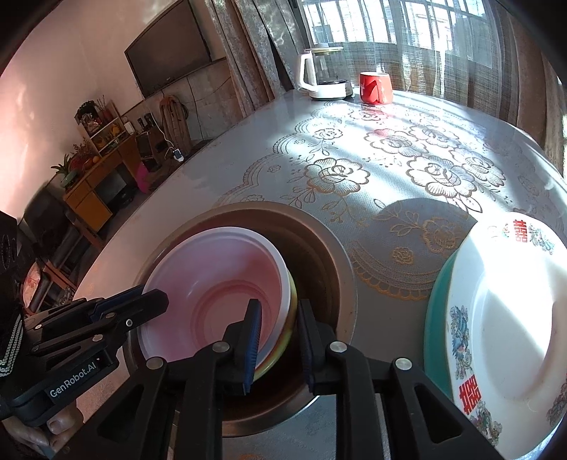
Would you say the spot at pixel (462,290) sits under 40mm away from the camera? no
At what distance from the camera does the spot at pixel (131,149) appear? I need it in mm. I'd estimate 1928mm.
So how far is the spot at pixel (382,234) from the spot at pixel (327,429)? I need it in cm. 17.6cm
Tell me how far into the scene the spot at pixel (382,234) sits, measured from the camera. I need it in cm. Estimated at 19.5cm.
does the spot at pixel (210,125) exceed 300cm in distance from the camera no
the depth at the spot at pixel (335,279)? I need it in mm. The spot at pixel (335,279) sits about 125mm away.
